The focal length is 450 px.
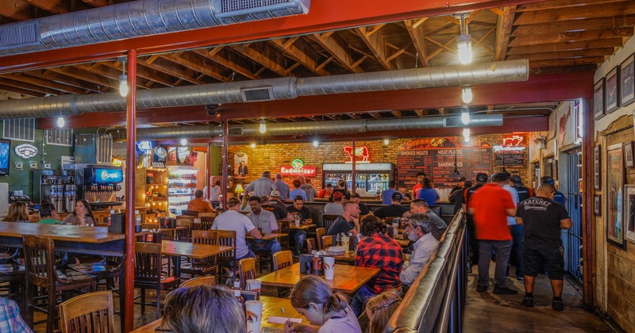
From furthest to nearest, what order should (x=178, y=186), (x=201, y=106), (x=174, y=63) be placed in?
(x=178, y=186) → (x=201, y=106) → (x=174, y=63)

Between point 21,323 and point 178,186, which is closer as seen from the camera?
point 21,323

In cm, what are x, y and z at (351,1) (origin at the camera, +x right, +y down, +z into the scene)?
(28, -138, 378)

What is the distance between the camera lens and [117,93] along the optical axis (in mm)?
7539

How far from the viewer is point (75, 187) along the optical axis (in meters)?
11.4

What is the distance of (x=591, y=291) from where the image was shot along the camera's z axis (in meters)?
5.90

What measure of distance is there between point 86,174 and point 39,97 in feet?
10.7

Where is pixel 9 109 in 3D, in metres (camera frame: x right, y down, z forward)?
(-5.67, -1.06, 8.34)

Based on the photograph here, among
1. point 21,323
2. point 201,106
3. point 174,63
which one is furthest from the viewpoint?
point 201,106

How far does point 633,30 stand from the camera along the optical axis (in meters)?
4.58

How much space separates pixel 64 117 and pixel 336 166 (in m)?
8.29

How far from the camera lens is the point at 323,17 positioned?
12.7 feet

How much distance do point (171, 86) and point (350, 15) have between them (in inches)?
196

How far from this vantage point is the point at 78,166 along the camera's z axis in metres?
11.9

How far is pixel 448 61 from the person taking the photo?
7.05 meters

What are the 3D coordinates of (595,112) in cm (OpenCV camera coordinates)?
(363, -71, 589)

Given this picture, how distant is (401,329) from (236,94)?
583cm

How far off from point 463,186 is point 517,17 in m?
5.56

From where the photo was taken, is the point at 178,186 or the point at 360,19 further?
the point at 178,186

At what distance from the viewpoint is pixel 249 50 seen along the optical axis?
232 inches

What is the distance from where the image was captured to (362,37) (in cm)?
507

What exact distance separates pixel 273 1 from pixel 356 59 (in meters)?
3.91

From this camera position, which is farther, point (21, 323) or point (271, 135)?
point (271, 135)
